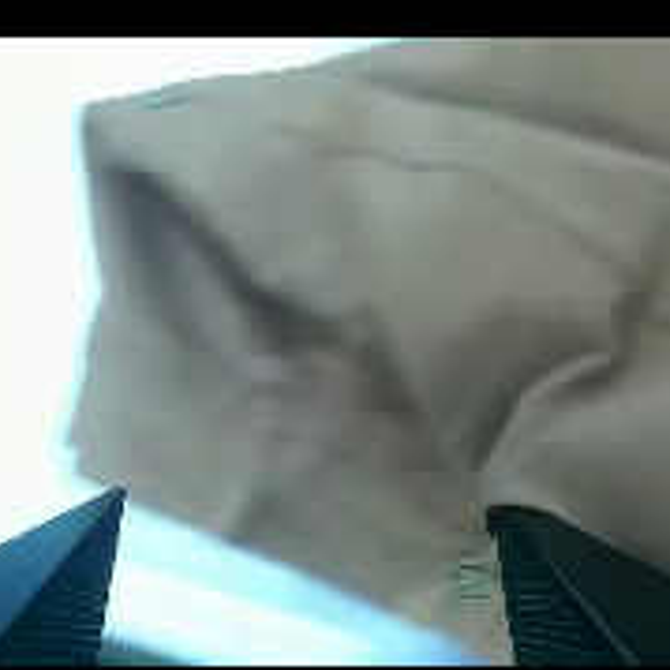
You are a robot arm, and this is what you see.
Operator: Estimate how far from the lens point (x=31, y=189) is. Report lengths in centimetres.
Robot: 29.3 centimetres
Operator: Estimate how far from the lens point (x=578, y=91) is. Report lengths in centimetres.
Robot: 25.9 centimetres
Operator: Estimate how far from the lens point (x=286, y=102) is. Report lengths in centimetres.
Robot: 27.3 centimetres
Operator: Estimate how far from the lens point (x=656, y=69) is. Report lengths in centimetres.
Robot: 25.6 centimetres
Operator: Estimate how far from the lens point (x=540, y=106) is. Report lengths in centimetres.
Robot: 26.1 centimetres
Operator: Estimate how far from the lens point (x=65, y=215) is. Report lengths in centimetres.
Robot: 29.1 centimetres
